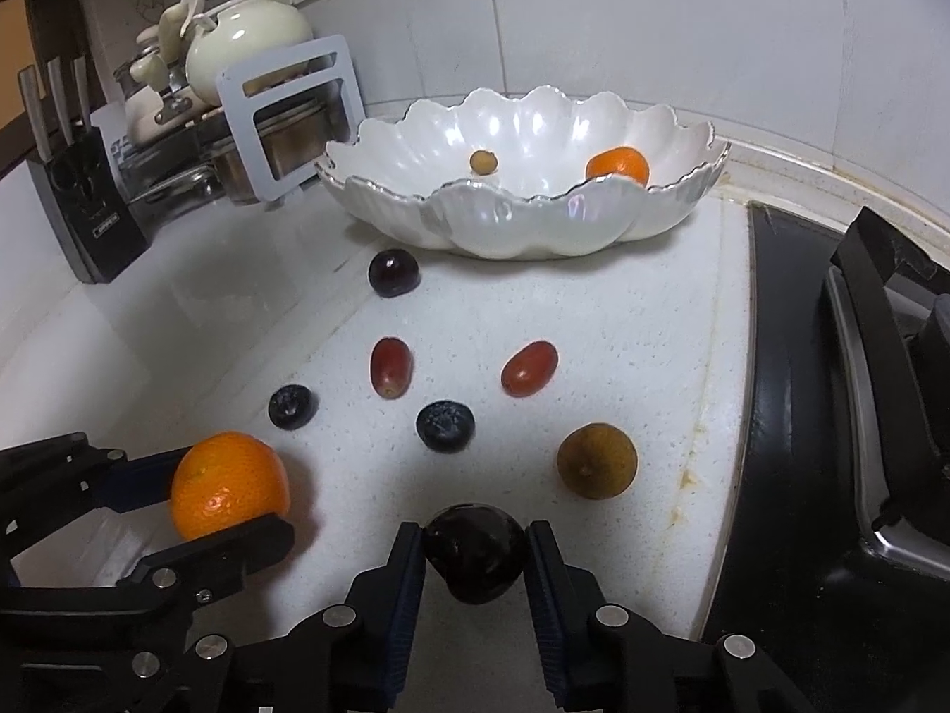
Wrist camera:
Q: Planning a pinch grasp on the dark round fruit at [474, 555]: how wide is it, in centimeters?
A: About 2.6 cm
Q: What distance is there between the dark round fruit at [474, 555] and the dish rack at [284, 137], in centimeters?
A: About 47.6 cm
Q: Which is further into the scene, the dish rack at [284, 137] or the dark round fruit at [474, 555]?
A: The dish rack
